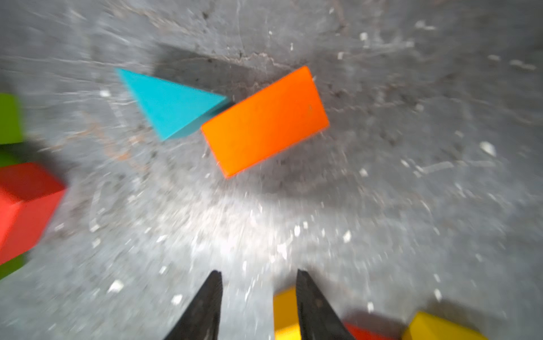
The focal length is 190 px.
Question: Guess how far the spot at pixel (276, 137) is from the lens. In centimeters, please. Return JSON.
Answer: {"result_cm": 9.6}

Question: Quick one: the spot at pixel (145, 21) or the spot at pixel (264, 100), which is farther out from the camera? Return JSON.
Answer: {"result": "spot at pixel (145, 21)"}

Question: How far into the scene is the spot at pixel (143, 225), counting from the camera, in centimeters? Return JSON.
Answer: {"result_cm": 14.3}

